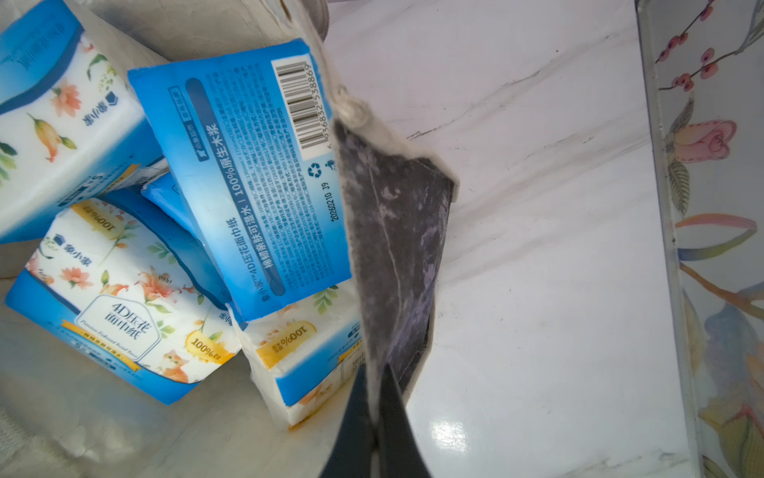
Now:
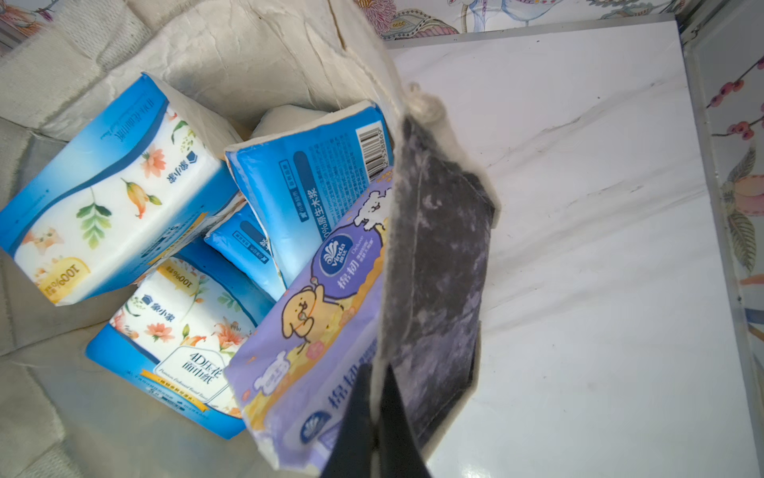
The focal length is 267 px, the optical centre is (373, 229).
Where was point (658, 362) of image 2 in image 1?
[601, 298]
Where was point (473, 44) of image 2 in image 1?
out of view
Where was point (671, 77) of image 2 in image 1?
[624, 30]
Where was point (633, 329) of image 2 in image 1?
[581, 270]
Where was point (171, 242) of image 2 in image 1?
[103, 184]
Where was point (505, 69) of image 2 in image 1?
[469, 22]
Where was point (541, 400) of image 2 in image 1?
[498, 340]
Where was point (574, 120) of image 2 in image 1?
[534, 74]
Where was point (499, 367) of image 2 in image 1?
[461, 313]
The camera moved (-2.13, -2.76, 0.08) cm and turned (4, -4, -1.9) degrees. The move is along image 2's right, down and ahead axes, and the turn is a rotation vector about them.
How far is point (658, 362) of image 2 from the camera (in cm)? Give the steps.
Match in image 1: (601, 298)
Lens distortion: small, but non-square pixels can throw off triangulation
Depth by eye ≈ 28.8 cm
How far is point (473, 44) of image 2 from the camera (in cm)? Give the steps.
Match in image 1: out of view, so can't triangulate
Depth by eye ≈ 41.9 cm
